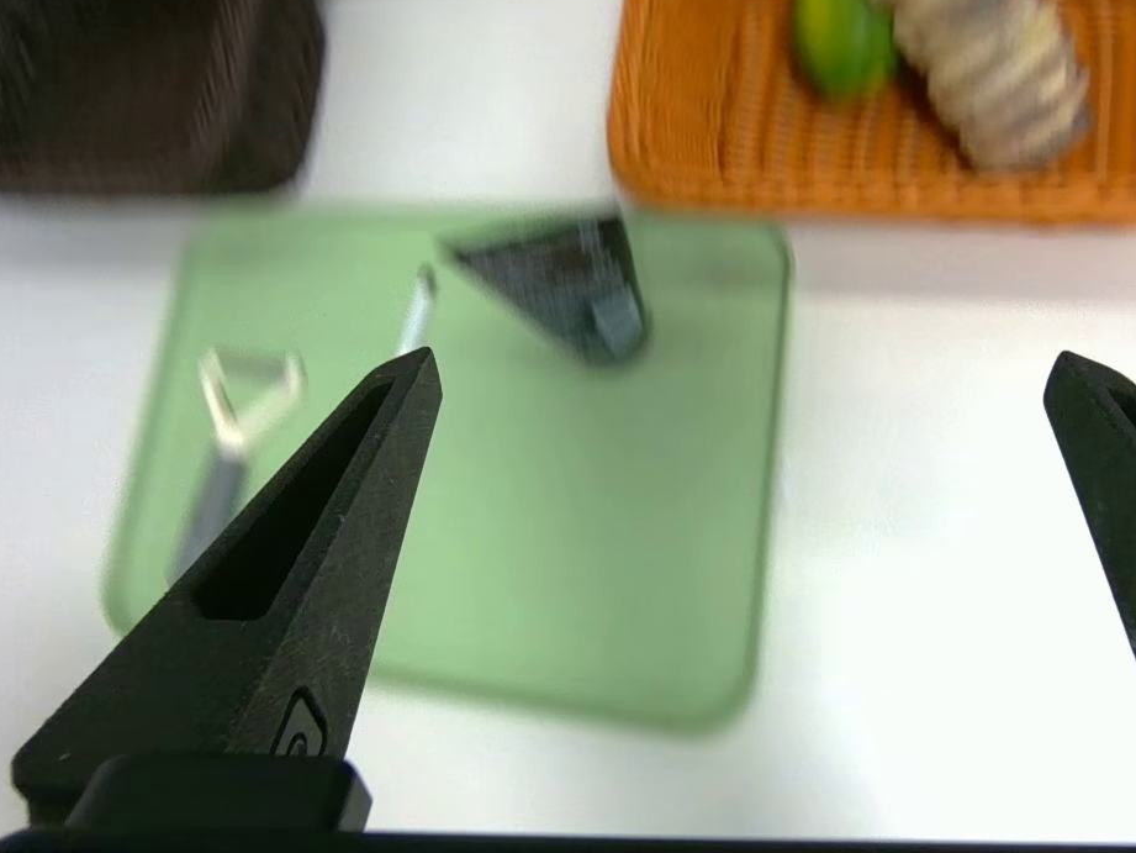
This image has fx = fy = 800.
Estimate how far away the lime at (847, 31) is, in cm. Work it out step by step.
Actual size ≈ 4.7 cm
Opposite edges: (793, 31), (892, 31)
Size in the image = 892 − 793 = 99 px
Depth = focal length × actual size / size in the image = 800 × 4.7 / 99 = 38.0 cm
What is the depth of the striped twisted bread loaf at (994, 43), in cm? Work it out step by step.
Actual size ≈ 6.1 cm
Opposite edges: (926, 77), (1057, 13)
Size in the image = √((1057 − 926)² + (77 − 13)²) = 146 px
Depth = focal length × actual size / size in the image = 800 × 6.1 / 146 = 33.4 cm
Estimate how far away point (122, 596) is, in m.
0.47
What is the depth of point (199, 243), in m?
0.52
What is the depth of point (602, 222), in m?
0.31
